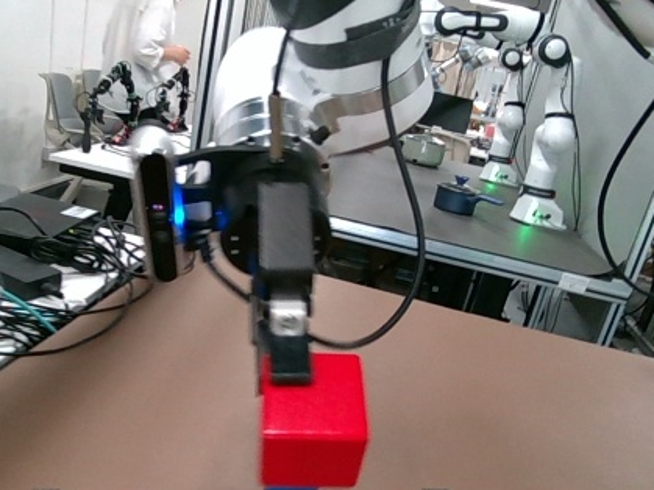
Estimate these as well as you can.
Point to the held block, then give the depth in inches.
(311, 418), 15 inches
